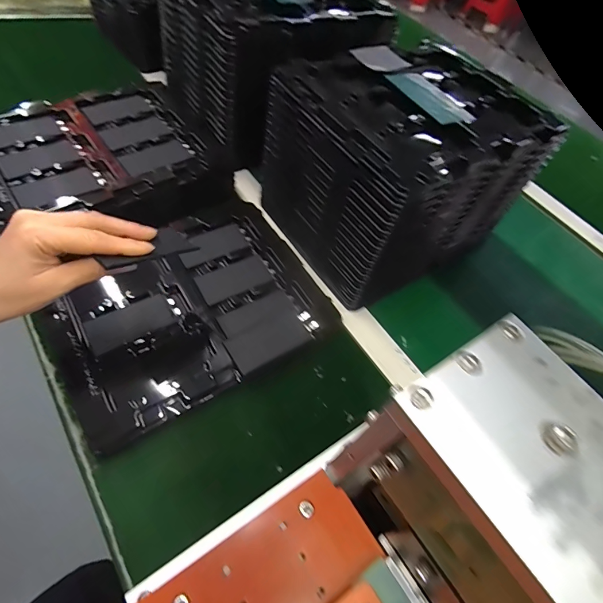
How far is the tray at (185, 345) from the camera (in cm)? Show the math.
Endpoints: (63, 387), (294, 256)
True size: about 29.7 cm
Size in the image = sqrt((294 - 63)^2 + (387 - 256)^2) = 266 px
Focal length: about 380 px
Distance = focal length * true size / size in the image = 380 * 29.7 / 266 = 42.4 cm
